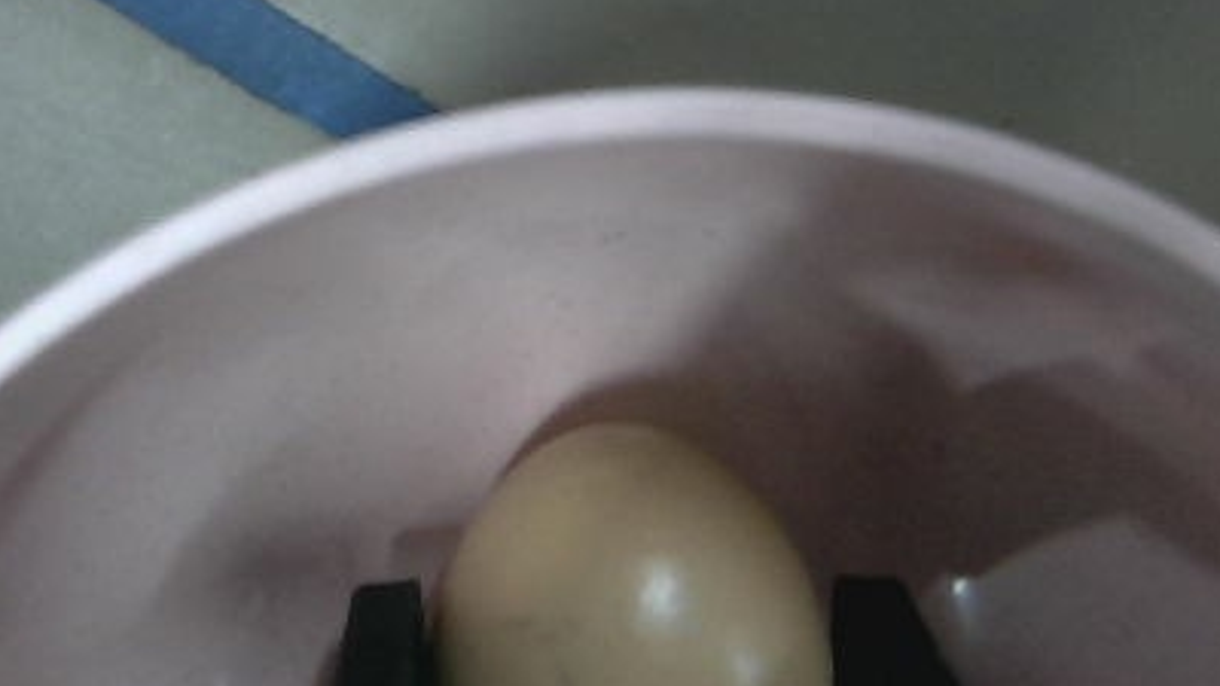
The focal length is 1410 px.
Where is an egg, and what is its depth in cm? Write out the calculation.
Pixel: (632, 644)
Opposite edges: (437, 657), (828, 657)
Size in the image = 828 − 437 = 391 px
Real size ≈ 3.9 cm
Depth = focal length × real size ÷ size in the image = 1410 × 3.9 ÷ 391 = 14.1 cm
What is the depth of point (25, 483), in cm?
12.3
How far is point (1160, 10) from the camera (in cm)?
16.9
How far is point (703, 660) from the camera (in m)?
0.131
